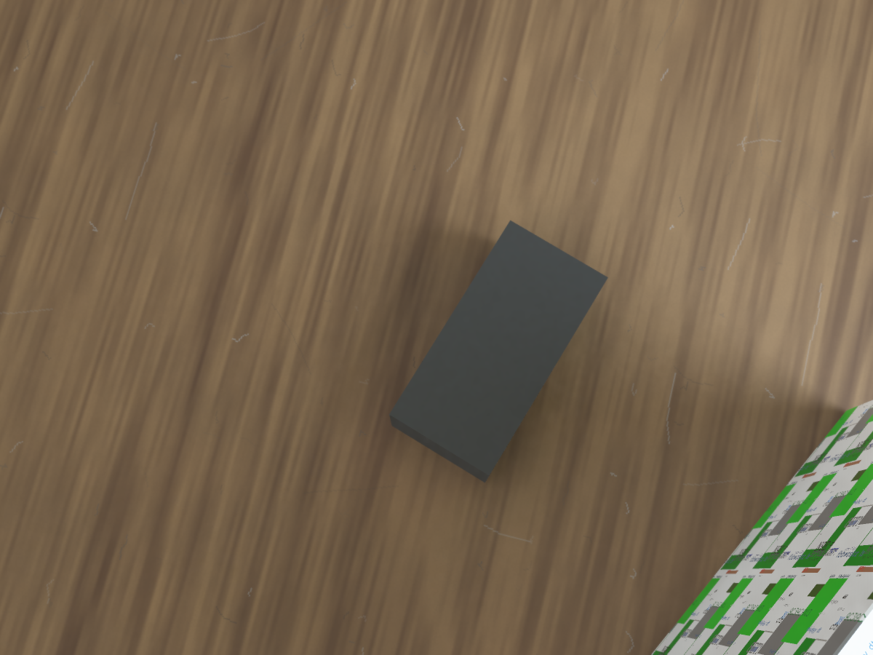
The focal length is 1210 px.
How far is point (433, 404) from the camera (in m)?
0.51
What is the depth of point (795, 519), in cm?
47.5
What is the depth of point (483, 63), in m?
0.58
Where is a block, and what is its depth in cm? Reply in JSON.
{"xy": [497, 351], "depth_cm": 51.2}
